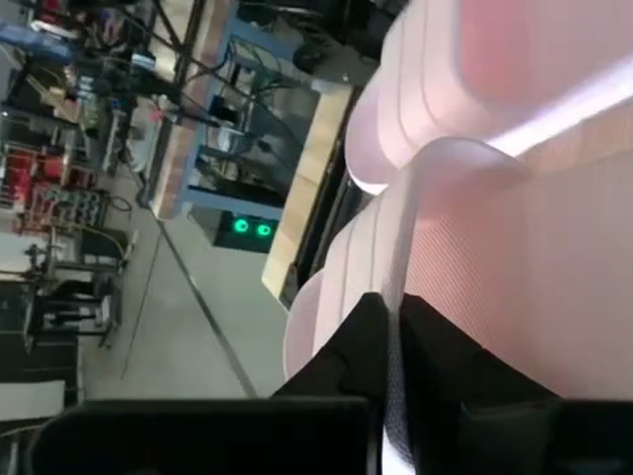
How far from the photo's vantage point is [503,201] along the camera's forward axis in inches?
6.40

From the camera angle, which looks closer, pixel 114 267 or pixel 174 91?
pixel 174 91

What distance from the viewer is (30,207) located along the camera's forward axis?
16.927 ft

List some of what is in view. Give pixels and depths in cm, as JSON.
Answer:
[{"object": "pink slide", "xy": [393, 297], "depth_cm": 9.9}, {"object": "ribbed strap", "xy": [394, 91], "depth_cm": 20.2}]

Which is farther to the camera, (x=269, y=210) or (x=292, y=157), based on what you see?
(x=292, y=157)

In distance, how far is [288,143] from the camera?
2.294m

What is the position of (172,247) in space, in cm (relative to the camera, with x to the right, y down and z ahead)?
(-137.2, 9.5, 425.1)

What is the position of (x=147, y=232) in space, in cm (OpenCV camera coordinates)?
(-186.7, -5.1, 494.7)

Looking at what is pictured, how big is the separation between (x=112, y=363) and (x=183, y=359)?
2225mm

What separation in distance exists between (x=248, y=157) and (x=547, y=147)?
2.527 metres

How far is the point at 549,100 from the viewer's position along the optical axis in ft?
0.551

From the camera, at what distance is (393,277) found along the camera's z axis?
0.102 m

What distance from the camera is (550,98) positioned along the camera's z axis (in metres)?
0.168

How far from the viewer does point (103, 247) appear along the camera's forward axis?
555.2 cm

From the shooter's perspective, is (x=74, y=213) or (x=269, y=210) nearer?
(x=269, y=210)

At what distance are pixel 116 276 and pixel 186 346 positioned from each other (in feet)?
8.300

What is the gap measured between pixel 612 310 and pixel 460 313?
5.2 centimetres

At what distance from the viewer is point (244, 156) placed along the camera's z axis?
261.3 centimetres
